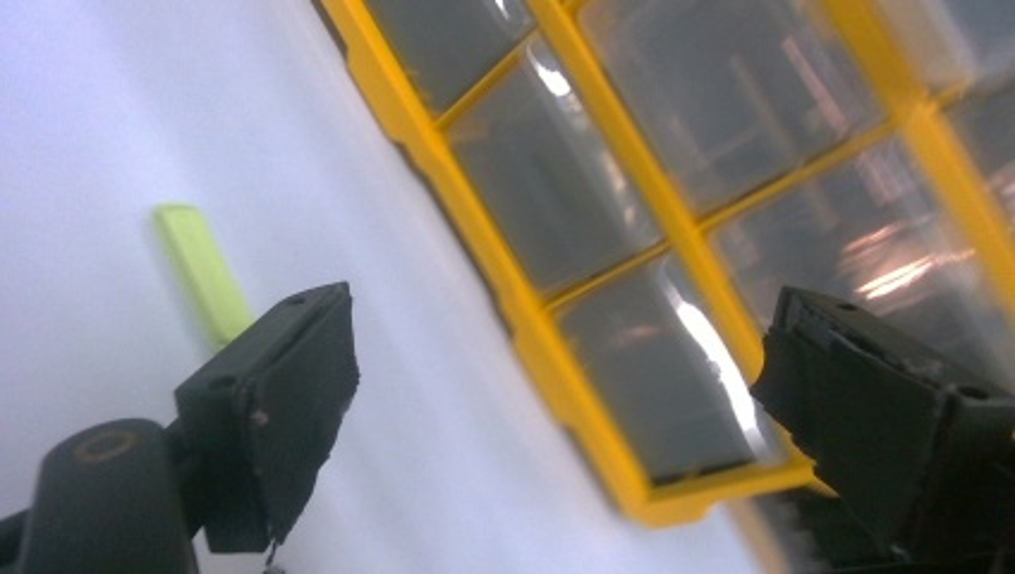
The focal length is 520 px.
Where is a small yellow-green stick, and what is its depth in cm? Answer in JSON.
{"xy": [199, 261], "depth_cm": 18.1}
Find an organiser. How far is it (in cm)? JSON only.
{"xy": [681, 151], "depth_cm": 23.9}
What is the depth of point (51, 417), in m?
0.142
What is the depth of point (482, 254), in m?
0.297
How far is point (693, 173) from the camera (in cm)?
23.8
